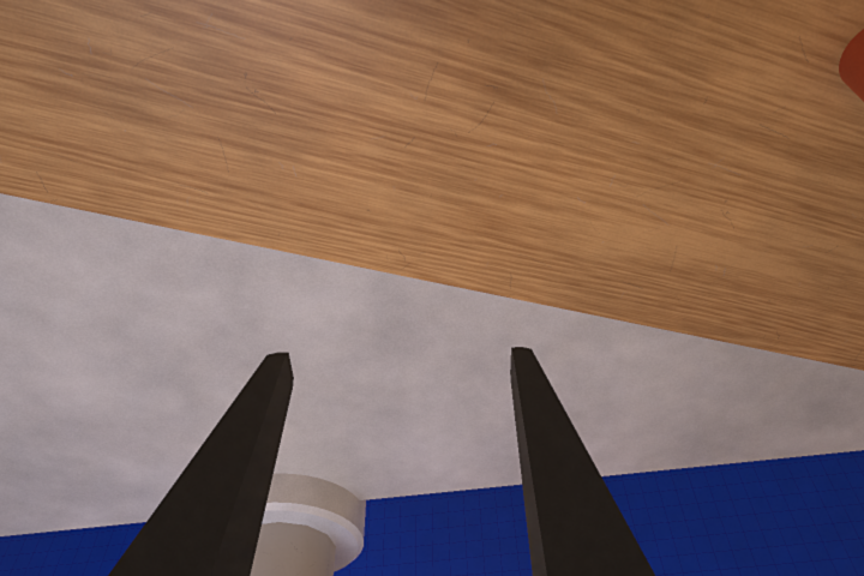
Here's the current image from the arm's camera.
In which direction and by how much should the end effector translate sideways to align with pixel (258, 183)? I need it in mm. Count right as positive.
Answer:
-58
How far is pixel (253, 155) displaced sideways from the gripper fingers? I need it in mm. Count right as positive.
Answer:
-57
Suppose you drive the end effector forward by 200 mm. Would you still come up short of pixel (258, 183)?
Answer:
no
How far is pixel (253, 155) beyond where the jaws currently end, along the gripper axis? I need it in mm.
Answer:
119
